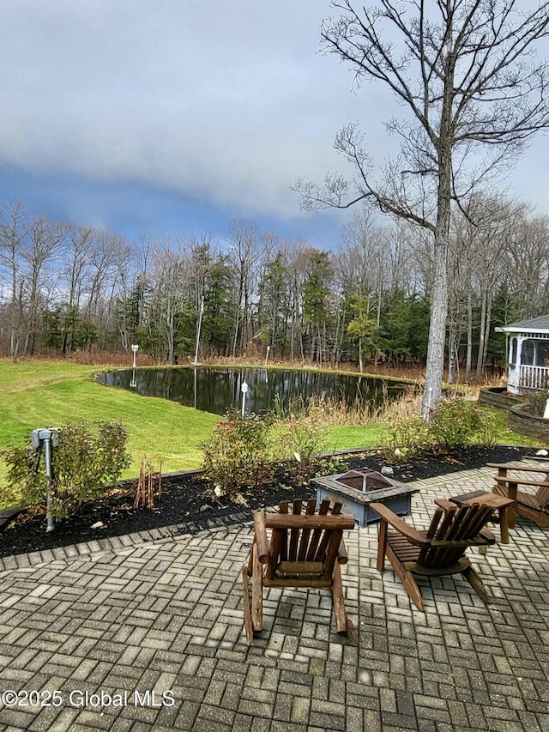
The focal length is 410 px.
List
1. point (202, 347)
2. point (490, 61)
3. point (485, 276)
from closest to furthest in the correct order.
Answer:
point (490, 61)
point (485, 276)
point (202, 347)

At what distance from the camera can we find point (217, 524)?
3.49 metres

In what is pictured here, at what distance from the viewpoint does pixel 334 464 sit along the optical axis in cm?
514

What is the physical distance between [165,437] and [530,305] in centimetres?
2037

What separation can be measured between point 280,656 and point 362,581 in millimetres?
882

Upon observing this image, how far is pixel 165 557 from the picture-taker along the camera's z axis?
293 centimetres

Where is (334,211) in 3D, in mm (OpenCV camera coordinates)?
(1334, -3456, 9109)

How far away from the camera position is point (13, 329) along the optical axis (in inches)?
880

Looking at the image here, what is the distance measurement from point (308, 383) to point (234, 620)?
54.9 feet

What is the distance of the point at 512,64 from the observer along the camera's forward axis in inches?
298

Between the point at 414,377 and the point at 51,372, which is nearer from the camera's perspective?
the point at 51,372

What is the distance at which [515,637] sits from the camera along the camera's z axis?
85.0 inches

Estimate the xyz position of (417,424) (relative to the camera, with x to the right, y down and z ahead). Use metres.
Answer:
(2.12, 0.87, 6.05)

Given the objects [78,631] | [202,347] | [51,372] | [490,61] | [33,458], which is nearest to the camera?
[78,631]

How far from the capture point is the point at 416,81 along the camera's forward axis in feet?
26.0

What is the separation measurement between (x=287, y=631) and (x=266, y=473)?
249 centimetres

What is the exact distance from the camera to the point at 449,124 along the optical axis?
25.4 ft

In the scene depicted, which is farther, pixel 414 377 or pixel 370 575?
pixel 414 377

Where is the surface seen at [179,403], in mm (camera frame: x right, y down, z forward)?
(-2884, 1148, 12383)

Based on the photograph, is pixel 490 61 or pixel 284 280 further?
pixel 284 280

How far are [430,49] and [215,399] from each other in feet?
34.3

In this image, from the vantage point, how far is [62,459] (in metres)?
3.43

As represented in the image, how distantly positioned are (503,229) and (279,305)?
1490 cm
